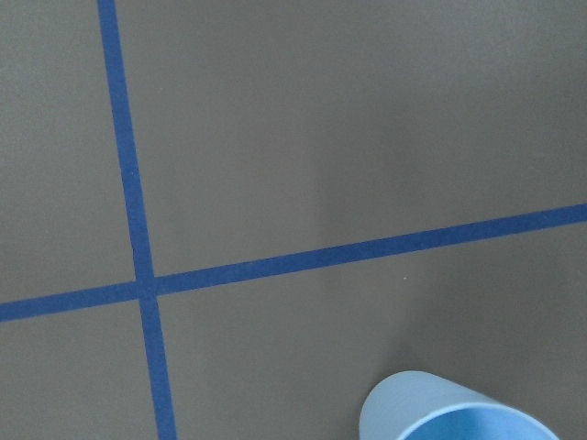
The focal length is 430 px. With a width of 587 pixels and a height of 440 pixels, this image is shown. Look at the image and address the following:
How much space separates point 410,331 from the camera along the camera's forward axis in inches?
9.24

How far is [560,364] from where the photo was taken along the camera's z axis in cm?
23.4

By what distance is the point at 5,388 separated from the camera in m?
0.23

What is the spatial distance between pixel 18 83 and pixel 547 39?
305mm

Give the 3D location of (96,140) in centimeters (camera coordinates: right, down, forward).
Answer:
(-11.1, -4.6, 24.0)

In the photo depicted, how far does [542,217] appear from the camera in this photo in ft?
0.78

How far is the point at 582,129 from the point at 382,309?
0.507 ft

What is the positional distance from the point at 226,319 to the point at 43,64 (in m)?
0.18

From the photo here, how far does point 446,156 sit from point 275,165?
97 millimetres

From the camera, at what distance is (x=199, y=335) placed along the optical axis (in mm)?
234

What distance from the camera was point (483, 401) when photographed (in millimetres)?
157

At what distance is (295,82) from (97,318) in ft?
0.56

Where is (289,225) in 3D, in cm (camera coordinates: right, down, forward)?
(-0.2, 0.2, 23.8)

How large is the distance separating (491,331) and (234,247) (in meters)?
0.15

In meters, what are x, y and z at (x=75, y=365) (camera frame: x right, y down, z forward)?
(-0.119, 0.078, 0.232)

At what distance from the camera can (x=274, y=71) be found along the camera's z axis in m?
0.24

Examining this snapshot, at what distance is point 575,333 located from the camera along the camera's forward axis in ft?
0.77

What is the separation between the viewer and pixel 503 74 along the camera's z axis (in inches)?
9.62
